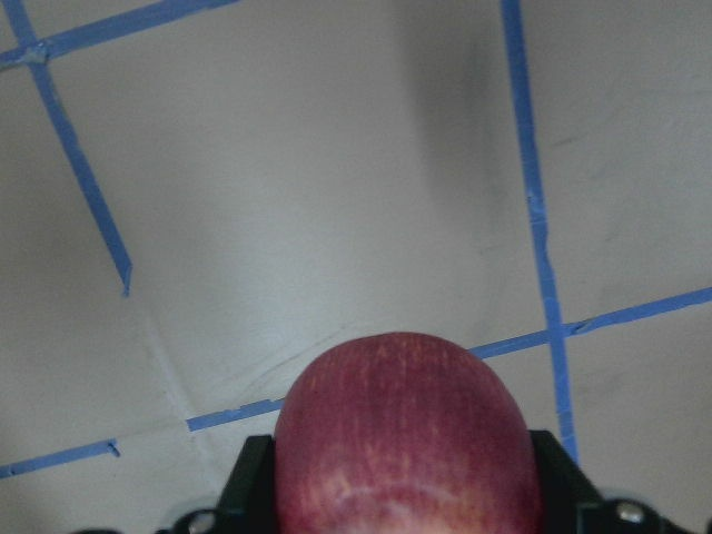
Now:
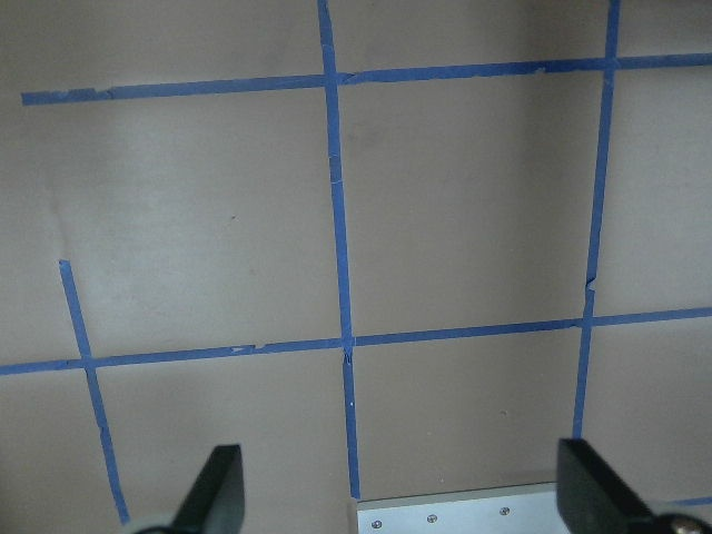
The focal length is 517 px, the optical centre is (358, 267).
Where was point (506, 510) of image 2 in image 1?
out of view
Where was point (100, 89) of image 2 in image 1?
[277, 396]
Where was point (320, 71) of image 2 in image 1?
[542, 327]
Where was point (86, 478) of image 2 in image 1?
out of view
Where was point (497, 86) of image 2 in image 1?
out of view
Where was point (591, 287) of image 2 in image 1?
out of view
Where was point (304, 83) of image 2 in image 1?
[522, 344]
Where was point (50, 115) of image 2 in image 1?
[222, 431]
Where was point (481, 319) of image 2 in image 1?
out of view
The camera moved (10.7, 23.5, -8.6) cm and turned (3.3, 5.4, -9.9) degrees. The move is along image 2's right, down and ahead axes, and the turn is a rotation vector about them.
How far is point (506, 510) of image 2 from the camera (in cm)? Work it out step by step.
In image 1: out of view, so can't triangulate
Depth ~ 56.8 cm
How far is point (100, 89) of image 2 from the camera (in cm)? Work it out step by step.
In image 1: (277, 396)
Lens distortion: small
Without the rotation = (277, 396) rotated by (-3.3, -5.4, 9.9) degrees = (200, 410)
Parallax in y = 410 - 89 = 321 px
Pixels from centre = 410 - 267 = 143 px
Depth = (focal length * move down - pixels from centre * move ahead) / parallax = (517 * 23.5 - 143 * (-8.6)) / 321 = (12149.5 - (-1229.8)) / 321 = 13379.3 / 321 = 41.7 cm
